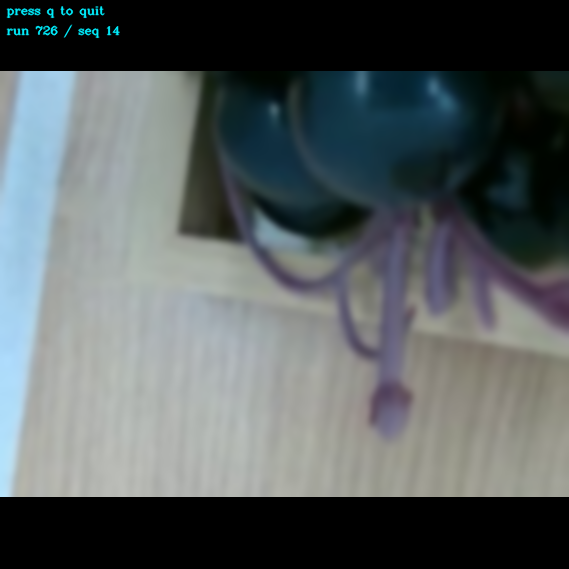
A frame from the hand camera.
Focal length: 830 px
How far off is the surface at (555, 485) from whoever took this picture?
That's 4.7 in.
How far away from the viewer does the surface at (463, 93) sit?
3.1 in from the camera.
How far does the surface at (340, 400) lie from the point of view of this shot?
Maybe 5.1 in.
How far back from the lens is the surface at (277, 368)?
Depth: 5.2 in.
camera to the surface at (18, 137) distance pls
The surface at (18, 137) sits about 5.9 in away.
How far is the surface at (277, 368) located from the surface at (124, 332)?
Estimated: 1.1 in.
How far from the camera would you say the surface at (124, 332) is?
Looks like 5.5 in.
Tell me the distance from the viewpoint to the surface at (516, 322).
It's about 3.9 in away.
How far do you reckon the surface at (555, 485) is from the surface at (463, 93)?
Around 2.7 in, point to point.
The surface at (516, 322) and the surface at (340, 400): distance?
Best guess: 1.6 in.
